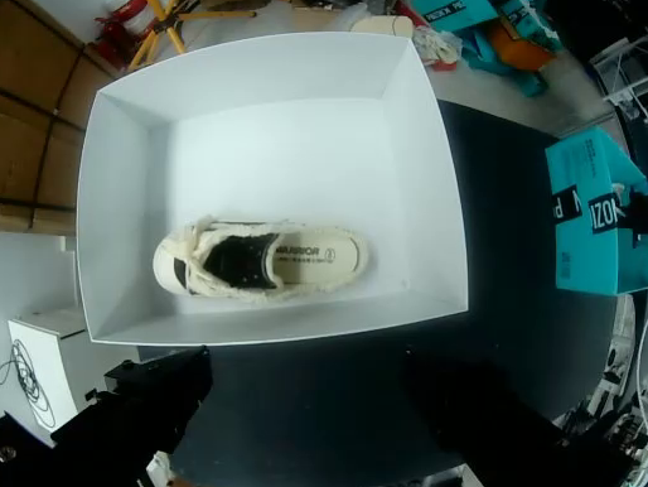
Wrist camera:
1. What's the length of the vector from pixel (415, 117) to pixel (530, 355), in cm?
The distance is about 46.9 cm.
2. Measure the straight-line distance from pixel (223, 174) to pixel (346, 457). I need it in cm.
47.7 cm or so.
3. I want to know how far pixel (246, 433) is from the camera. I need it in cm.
32.2 cm or so.
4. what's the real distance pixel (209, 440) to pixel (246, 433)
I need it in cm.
7.2 cm
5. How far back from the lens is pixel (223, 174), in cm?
It's about 33.7 cm away.
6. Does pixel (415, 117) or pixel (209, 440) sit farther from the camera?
That's pixel (209, 440).
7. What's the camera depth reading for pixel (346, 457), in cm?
It's 33.2 cm away.
